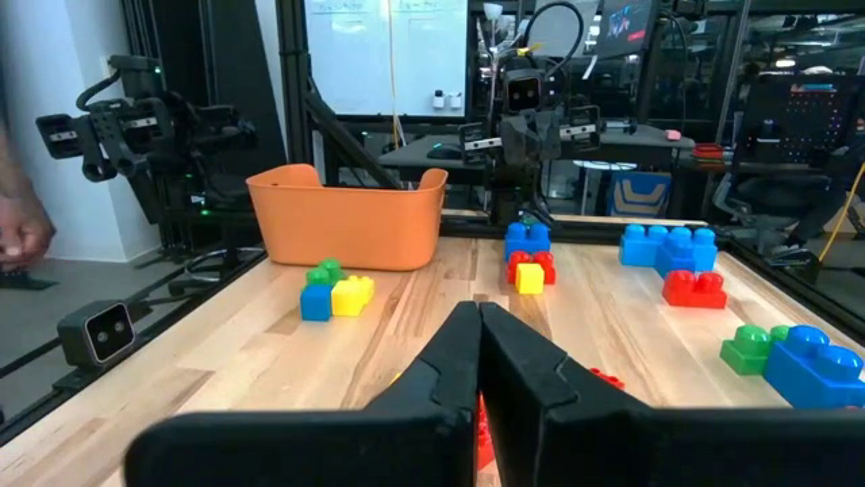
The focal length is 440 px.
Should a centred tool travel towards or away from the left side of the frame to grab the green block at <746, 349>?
away from
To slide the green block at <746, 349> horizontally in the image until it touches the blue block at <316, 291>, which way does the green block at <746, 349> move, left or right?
left
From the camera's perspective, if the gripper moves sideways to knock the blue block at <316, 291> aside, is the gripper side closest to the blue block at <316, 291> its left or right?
left
